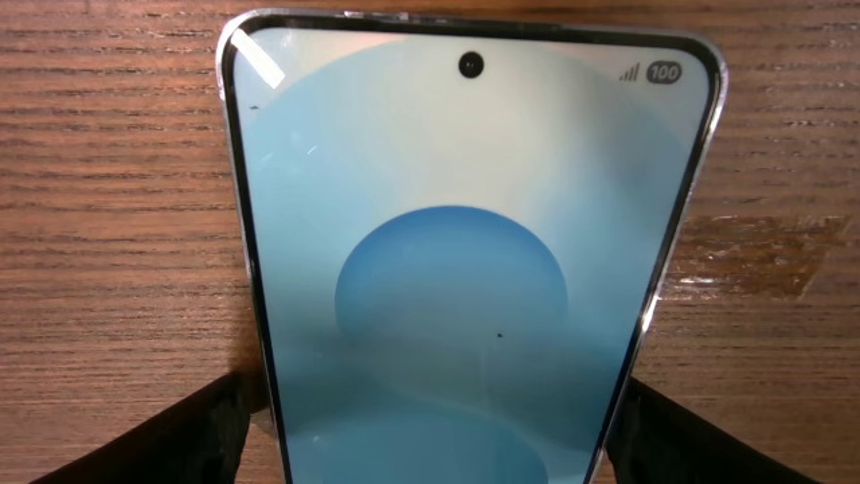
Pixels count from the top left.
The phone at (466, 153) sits 5.7 centimeters from the gripper's fingertips.
